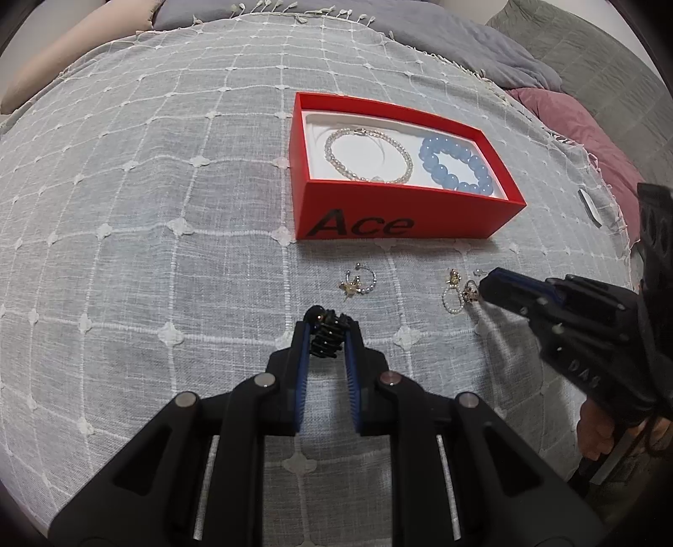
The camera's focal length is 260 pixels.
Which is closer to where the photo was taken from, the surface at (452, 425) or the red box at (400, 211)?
The surface at (452, 425).
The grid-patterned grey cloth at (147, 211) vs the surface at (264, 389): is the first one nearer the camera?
No.
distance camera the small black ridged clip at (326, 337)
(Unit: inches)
~5 inches.
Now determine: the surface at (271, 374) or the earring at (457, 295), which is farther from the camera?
The earring at (457, 295).
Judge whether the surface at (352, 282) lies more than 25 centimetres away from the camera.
No.
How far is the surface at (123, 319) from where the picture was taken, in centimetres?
~12 centimetres.
